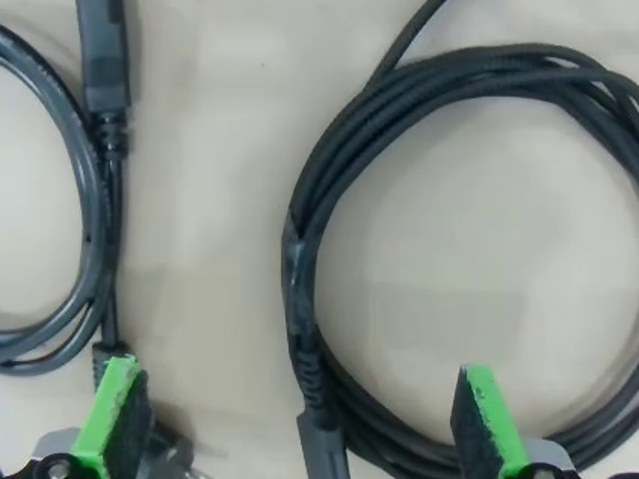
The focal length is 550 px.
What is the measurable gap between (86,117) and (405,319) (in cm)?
12.7

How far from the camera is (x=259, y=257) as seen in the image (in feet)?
0.61

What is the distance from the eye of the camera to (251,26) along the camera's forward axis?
0.538ft

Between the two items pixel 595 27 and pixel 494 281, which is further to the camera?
pixel 494 281

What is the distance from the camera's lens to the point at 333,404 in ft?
0.60

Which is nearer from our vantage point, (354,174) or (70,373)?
(354,174)

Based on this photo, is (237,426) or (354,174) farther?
(237,426)

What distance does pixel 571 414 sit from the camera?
0.652ft

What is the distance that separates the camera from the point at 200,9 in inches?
6.43

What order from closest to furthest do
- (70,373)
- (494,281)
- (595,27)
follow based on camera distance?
(595,27) < (494,281) < (70,373)

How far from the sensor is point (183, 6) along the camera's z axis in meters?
0.16

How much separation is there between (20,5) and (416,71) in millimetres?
141

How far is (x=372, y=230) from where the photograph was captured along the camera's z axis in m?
0.18

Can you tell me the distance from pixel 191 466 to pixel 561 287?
0.511 feet

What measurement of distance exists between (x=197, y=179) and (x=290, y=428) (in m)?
0.10

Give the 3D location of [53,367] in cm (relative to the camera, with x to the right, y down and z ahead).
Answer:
(-10.1, 4.8, 18.7)

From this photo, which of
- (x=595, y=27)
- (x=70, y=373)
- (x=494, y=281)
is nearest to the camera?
(x=595, y=27)

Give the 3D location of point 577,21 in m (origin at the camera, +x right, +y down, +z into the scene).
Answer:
(0.083, -0.072, 0.157)

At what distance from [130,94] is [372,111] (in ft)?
0.27

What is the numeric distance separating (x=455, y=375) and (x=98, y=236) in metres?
0.13

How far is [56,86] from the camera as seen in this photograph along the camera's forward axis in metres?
0.15

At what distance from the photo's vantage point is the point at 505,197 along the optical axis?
6.90 inches

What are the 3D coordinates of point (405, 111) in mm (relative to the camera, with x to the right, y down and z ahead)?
(25, -38, 157)
